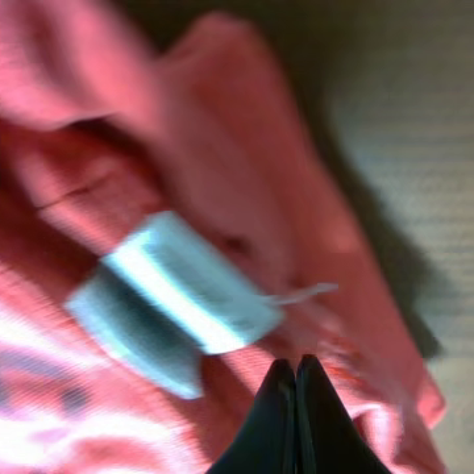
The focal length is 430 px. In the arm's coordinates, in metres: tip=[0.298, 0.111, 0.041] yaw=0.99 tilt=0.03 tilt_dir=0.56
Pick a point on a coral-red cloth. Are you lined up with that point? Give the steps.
Coral-red cloth: at (54, 133)
Spot straight below the gripper: (289, 284)
Error right in the picture ≈ -0.065 m
Error up in the picture ≈ 0.047 m
Picture right, in the arm's axes = (cos(yaw), sin(yaw)) = (cos(0.99), sin(0.99)) = (0.549, 0.836)
Picture up, in the arm's axes = (-sin(yaw), cos(yaw)) = (-0.836, 0.549)
Move = error right * picture right + error up * picture up = -0.065 * (0.549, 0.836) + 0.047 * (-0.836, 0.549) = (-0.075, -0.029) m
New position = tip + move = (0.298, 0.111) + (-0.075, -0.029) = (0.223, 0.082) m
Distance to move = sqrt((-0.075)^2 + (-0.029)^2) = 0.080 m
Lined up (within 0.02 m)? 0.080 >= 0.02, so no
